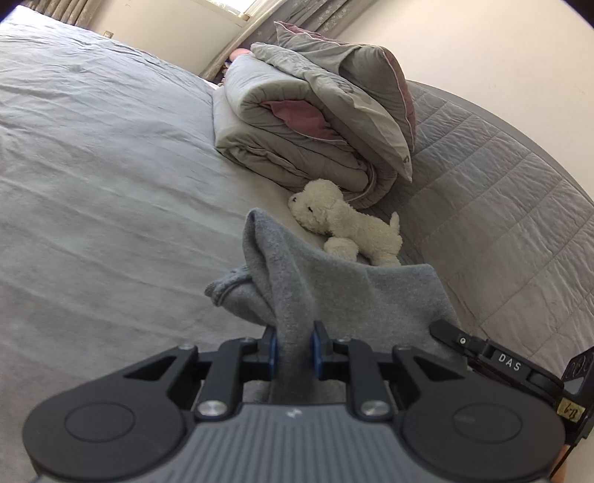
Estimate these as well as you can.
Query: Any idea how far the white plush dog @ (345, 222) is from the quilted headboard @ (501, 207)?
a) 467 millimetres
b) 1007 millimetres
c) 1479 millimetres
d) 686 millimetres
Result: a
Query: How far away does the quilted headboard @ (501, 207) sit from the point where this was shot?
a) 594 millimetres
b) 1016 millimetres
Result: a
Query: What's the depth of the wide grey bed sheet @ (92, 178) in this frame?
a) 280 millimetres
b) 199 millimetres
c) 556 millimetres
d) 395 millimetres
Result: a
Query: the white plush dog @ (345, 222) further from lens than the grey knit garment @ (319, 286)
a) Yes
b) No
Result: a
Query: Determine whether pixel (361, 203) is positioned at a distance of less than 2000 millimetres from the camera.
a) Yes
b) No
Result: a
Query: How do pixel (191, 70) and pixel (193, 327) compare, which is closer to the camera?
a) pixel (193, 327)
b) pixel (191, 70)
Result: a
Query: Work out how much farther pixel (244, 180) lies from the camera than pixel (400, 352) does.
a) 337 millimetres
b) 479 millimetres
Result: b
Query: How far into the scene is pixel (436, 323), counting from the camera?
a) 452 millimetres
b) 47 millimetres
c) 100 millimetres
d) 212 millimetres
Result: d
